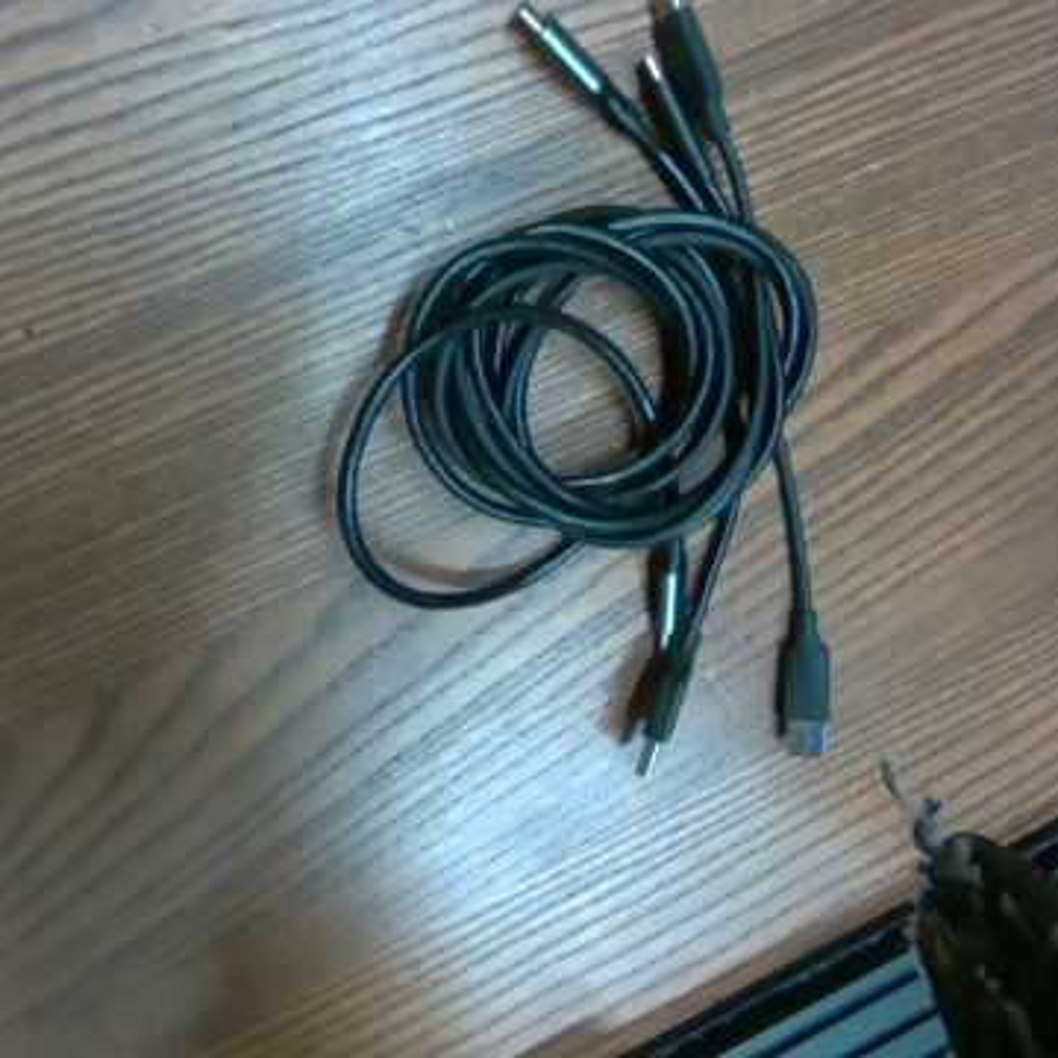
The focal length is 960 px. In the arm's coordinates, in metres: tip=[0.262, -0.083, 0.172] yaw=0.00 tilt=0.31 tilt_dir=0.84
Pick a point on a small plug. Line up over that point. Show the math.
Small plug: pixel (803, 656)
Going straight down, the gripper lands at: (334, 517)
Offset right in the image ≈ 0.150 m
Offset up in the image ≈ -0.054 m
Image right, in the arm's axes = (cos(yaw), sin(yaw)) = (cos(0.00), sin(0.00)) = (1.000, 0.000)
Image up, in the arm's axes = (-sin(yaw), cos(yaw)) = (0.000, 1.000)
Move = offset right × image right + offset up × image up = 0.150 × (1.000, 0.000) + (-0.054) × (0.000, 1.000) = (0.150, -0.054) m
Target = tip + move = (0.262, -0.083) + (0.150, -0.054) = (0.412, -0.137) m
Length of the move = √(0.150² + (-0.054)²) = 0.159 m
Lined up before the move (within 0.02 m)? 0.159 ≥ 0.02, so no
